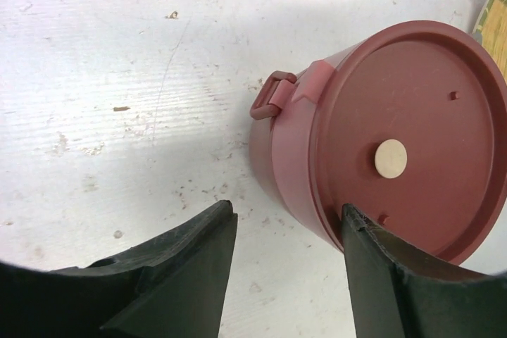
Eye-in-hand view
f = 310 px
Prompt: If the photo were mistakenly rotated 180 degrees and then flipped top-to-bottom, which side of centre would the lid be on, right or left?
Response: Left.

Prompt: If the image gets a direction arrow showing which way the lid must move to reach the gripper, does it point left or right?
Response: Left.

